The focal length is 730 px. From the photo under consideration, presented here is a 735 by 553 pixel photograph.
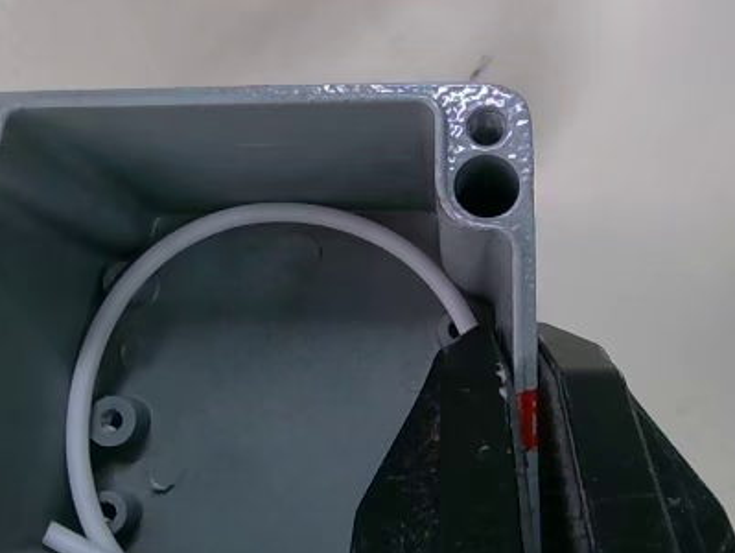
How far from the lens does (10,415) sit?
0.101 metres

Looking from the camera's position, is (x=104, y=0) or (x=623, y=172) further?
(x=104, y=0)

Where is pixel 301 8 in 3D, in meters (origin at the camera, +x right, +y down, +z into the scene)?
(-0.012, -0.051, 0.140)

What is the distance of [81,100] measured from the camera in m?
0.085

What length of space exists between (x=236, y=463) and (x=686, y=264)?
0.078m

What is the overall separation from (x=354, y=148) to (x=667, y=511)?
0.056m

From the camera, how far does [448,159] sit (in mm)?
80

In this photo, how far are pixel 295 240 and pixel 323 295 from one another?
0.010 m

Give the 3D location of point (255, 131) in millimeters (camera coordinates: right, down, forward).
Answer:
(-13, -17, 89)

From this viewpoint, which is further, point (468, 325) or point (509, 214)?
point (468, 325)

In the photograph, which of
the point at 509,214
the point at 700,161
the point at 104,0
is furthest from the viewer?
the point at 104,0

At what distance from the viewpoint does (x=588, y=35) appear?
0.130m

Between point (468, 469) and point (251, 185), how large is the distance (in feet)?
0.193

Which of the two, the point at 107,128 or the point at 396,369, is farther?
the point at 396,369

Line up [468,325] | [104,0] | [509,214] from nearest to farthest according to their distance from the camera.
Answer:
[509,214], [468,325], [104,0]

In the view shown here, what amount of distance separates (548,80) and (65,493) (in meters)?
0.103

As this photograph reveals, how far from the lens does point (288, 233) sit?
11.7 cm

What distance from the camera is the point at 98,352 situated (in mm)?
114

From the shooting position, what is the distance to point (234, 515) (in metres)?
0.110

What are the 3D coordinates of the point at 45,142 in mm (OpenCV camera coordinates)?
(-39, -16, 93)

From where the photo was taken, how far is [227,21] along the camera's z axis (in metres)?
0.142

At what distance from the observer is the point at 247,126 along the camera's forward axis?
3.43 inches
